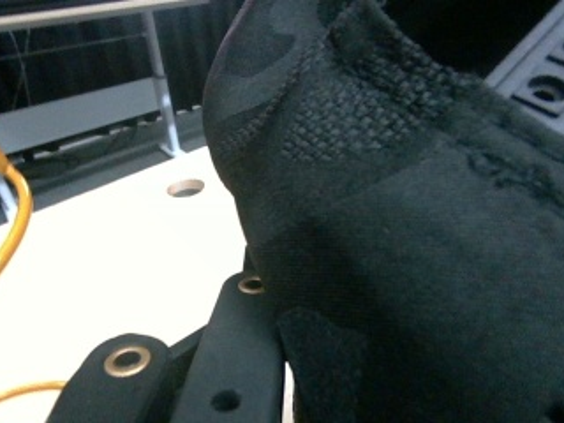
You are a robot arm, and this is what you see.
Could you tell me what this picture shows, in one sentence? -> It is a close-up view from a gripper, with a dark textured fabric item filling much of the right side, black gripper parts with brass-coloured rings below, and a bright white table with a round hole and an orange cable at the left.
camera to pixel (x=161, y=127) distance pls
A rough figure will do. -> 7 feet.
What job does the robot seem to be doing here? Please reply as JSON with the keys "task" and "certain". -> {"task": "handling a dark fabric item above a table", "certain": false}
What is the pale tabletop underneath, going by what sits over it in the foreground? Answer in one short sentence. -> The pale tabletop is under the dark gripper fingers and a dark fabric item.
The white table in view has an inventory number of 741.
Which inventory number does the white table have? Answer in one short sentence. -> The white table's inventory number is 741.
